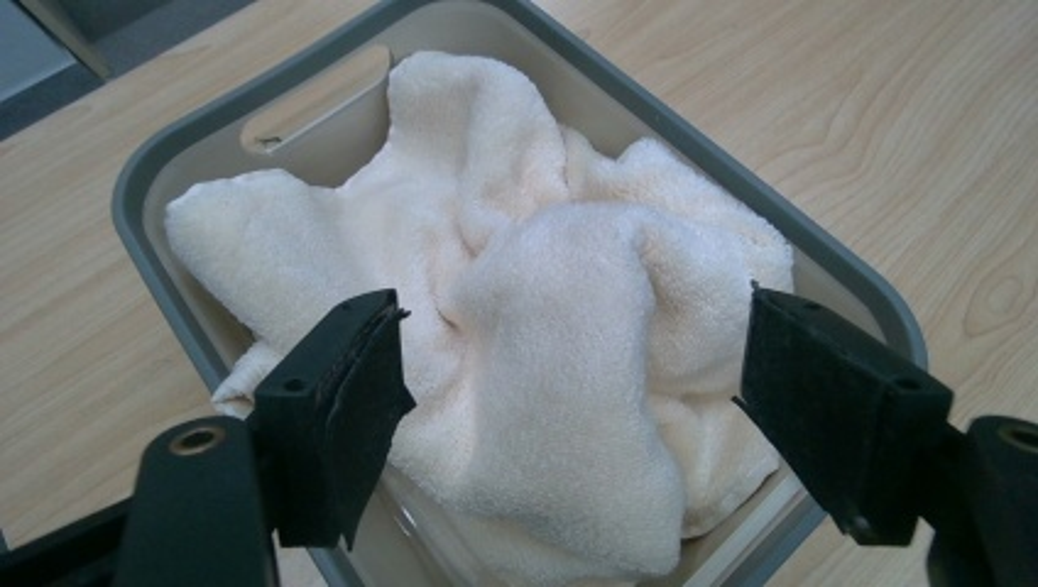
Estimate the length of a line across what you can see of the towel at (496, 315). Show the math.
Actual size ≈ 22.4 cm
Opposite edges: (314, 186), (748, 492)
Size in the image = √((748 − 314)² + (492 − 186)²) = 531 px
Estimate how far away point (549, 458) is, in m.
0.152
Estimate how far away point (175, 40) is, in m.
1.213
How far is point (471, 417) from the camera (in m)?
0.180
